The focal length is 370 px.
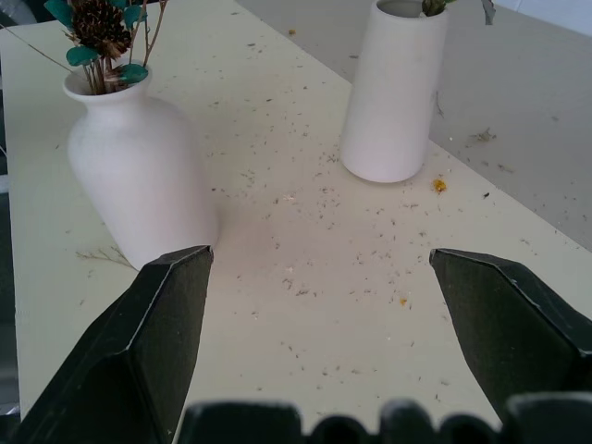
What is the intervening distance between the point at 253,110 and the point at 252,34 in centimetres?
22.3

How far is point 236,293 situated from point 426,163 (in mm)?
231

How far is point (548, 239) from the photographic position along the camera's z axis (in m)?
0.30

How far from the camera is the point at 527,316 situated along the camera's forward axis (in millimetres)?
67

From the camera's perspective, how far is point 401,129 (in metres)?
0.30

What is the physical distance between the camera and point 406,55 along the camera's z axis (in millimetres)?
256

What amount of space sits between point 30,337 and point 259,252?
165 mm

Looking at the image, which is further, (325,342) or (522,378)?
(325,342)

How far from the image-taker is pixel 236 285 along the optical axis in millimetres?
272

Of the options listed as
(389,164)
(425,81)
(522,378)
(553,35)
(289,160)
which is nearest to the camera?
(522,378)

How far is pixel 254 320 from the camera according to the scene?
25.3 cm

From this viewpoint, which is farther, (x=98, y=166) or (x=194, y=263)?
(x=98, y=166)

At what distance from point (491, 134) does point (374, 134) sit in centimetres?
18.3

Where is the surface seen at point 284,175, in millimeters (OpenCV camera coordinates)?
(-8, -45, 357)

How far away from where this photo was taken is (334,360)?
235mm

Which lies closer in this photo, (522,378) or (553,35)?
(522,378)

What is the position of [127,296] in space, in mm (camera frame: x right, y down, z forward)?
(-31, 14, 68)

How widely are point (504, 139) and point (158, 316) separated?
0.43m

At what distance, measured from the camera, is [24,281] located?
27.0cm

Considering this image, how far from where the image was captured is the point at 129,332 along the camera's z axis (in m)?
0.06

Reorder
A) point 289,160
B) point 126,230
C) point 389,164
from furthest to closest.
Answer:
point 289,160, point 389,164, point 126,230

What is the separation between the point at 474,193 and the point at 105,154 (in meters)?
0.31

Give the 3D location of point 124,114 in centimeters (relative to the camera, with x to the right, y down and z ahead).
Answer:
(-8.9, -5.7, 19.3)
